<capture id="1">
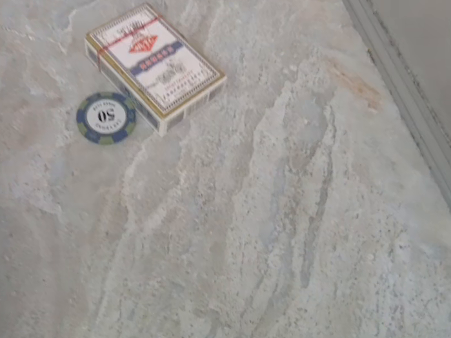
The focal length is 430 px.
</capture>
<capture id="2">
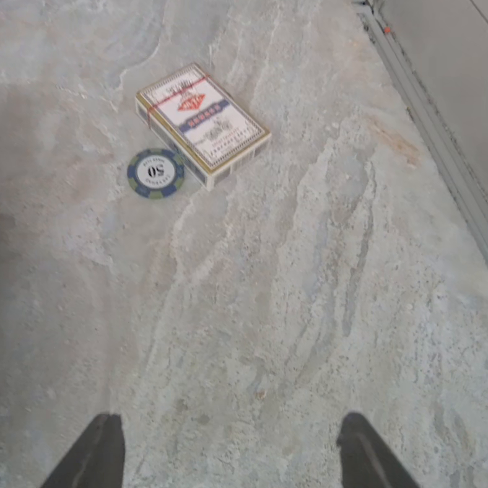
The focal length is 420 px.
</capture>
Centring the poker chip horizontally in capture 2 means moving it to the right.
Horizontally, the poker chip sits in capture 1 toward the left.
